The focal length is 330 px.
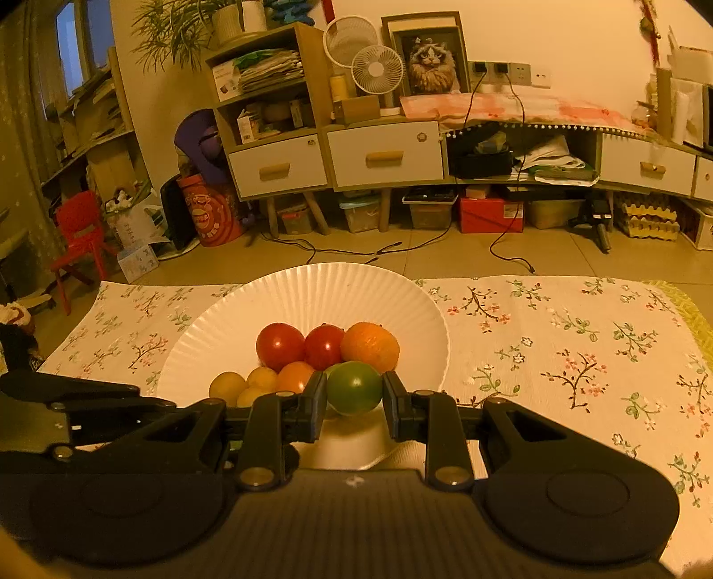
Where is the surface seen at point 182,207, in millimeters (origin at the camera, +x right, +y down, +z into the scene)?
(-762, -424, 1297)

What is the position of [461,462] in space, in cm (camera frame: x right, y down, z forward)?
(2.2, 3.3, 6.1)

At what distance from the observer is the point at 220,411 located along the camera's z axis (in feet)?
0.290

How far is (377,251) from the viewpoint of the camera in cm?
106.9

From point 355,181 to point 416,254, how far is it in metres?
0.316

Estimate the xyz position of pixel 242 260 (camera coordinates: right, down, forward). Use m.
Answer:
(-0.423, -0.162, 1.207)

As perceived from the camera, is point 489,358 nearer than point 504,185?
Yes

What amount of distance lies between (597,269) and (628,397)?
84.1 centimetres

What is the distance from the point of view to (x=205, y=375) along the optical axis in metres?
0.232

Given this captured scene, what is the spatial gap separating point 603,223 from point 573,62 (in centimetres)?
64.4

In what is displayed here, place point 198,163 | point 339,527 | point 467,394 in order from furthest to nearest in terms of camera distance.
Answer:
1. point 198,163
2. point 467,394
3. point 339,527

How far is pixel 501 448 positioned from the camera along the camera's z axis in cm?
6.9

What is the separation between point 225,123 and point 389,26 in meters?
0.704

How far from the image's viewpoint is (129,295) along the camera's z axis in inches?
16.33

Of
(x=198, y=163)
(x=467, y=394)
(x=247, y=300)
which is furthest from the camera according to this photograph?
(x=198, y=163)

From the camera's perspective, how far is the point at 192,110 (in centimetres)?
124.6

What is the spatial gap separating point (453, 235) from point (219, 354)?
966mm

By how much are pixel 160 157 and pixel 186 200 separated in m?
0.476

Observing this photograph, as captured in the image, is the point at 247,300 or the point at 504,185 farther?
the point at 504,185

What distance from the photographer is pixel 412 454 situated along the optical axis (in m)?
0.180

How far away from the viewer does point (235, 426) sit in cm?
9.0

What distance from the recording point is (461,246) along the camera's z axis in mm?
1011

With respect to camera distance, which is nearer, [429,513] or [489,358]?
[429,513]
